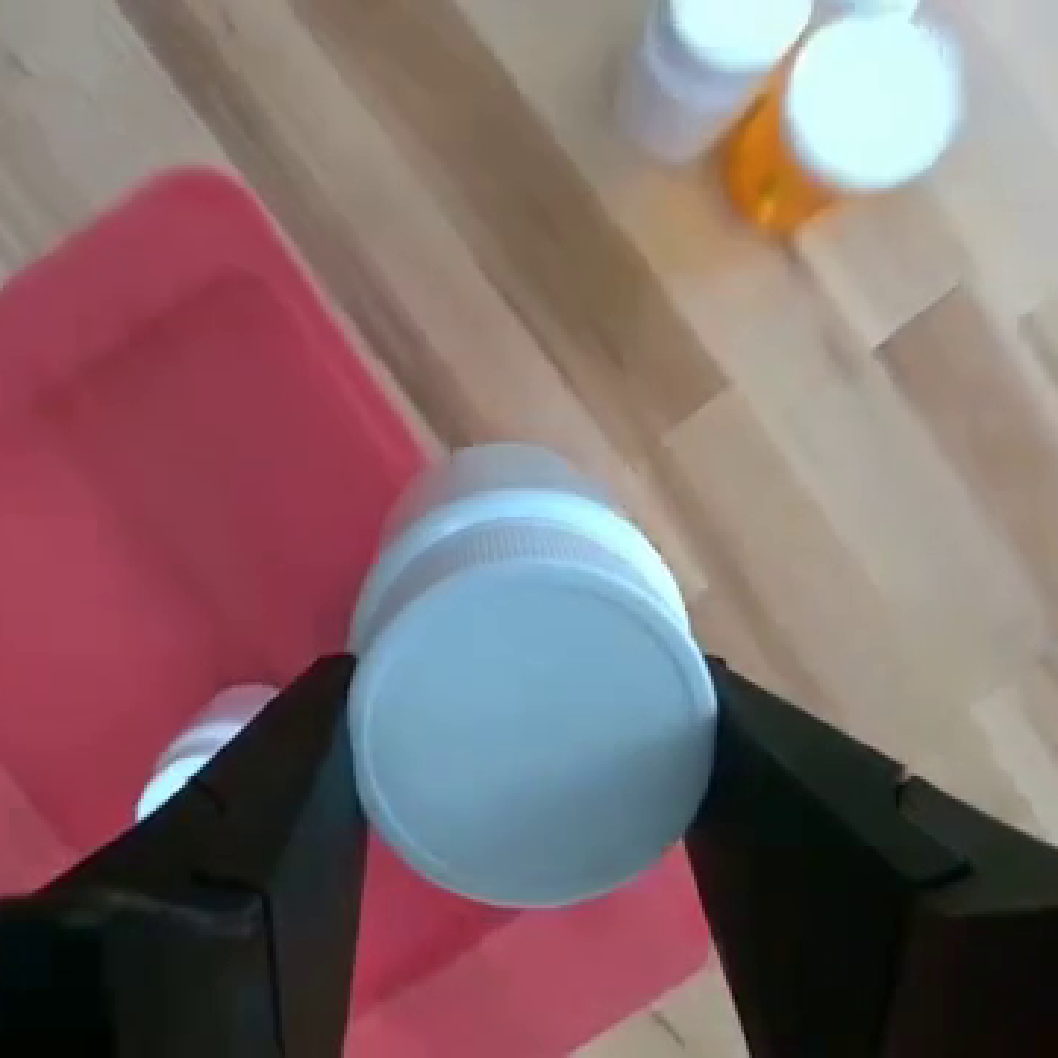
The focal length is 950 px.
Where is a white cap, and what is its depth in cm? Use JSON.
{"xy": [874, 86], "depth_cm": 24.1}
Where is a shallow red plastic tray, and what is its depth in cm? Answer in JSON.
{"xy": [45, 545], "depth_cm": 31.1}
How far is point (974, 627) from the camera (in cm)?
31.7
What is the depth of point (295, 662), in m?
0.315
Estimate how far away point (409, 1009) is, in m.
0.319
